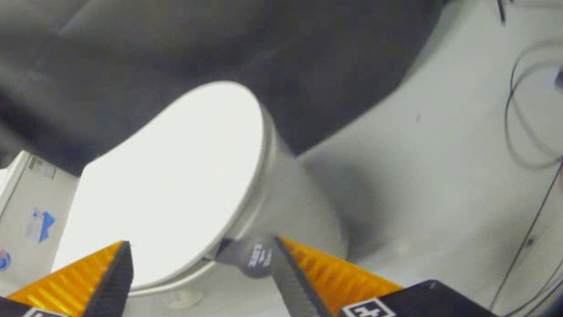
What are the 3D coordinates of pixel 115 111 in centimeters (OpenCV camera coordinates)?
(-36.2, -11.1, 56.5)

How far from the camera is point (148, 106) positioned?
56.9 centimetres

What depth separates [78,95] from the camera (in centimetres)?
51.4

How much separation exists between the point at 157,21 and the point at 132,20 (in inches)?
1.89

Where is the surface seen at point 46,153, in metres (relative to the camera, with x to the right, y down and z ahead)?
(-0.521, 0.007, 0.508)

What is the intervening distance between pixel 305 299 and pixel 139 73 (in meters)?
0.56

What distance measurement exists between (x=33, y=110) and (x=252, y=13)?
57.5cm

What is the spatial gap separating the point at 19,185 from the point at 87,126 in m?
0.26

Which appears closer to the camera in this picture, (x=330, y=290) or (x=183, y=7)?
(x=330, y=290)

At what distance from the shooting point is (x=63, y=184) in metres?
0.45

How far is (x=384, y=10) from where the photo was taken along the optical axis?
469mm

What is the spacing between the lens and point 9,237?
1.003 feet

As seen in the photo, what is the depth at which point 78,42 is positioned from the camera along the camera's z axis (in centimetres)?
42.6

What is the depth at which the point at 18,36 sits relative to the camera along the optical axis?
37.1cm

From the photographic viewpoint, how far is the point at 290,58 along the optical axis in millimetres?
514

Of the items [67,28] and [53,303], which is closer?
[53,303]

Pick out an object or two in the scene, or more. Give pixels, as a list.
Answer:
- white toilet lid (170, 182)
- grey floor (434, 173)

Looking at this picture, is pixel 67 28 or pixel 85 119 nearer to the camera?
pixel 67 28
